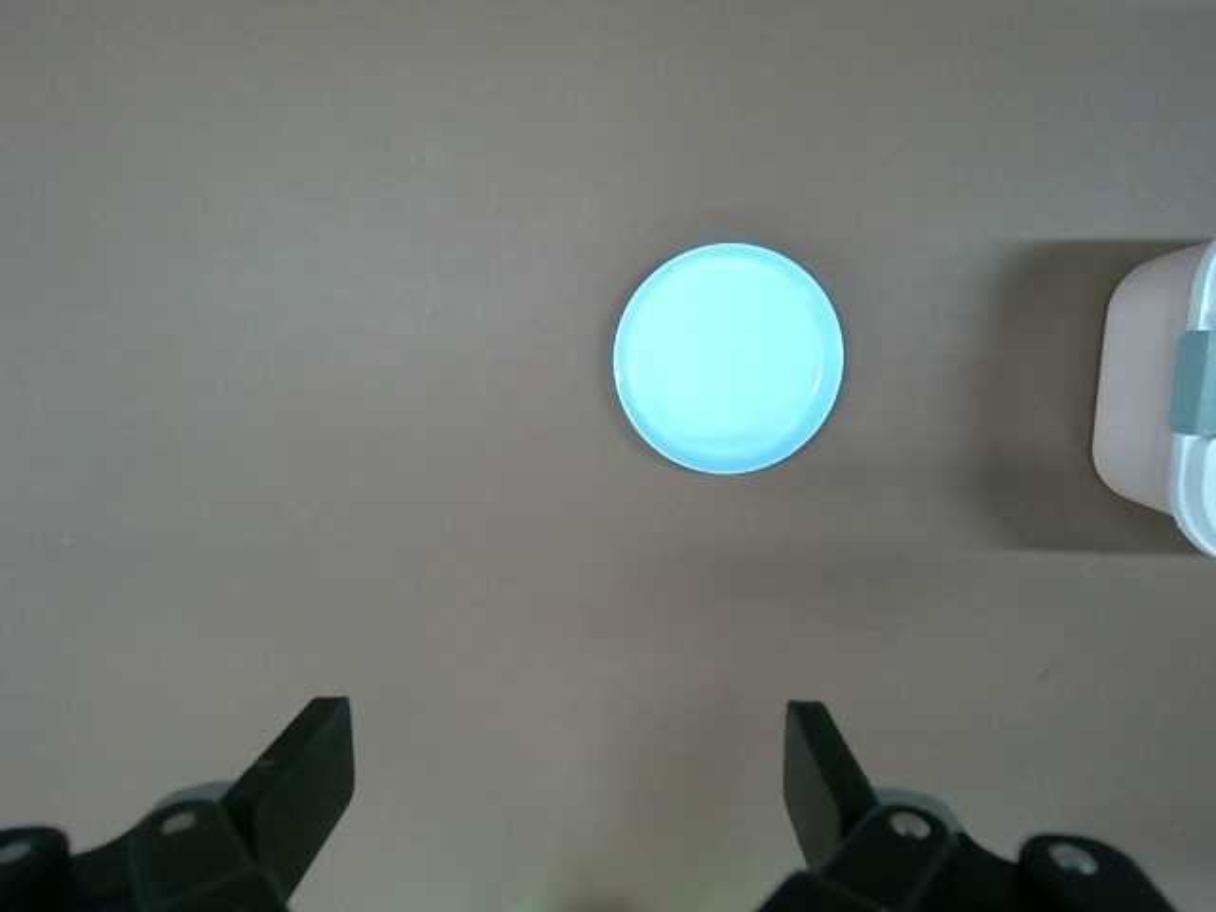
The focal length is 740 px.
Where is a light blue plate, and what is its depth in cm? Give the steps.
Position in the image: (728, 356)
Edge pixels: (728, 244), (728, 474)
Size in pixels = 474 - 244 = 230 px
Actual size ≈ 18.7 cm
Depth = focal length * actual size / size in pixels = 740 * 18.7 / 230 = 60.2 cm
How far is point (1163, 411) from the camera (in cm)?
49.6
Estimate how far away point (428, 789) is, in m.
0.685
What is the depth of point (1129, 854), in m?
0.664
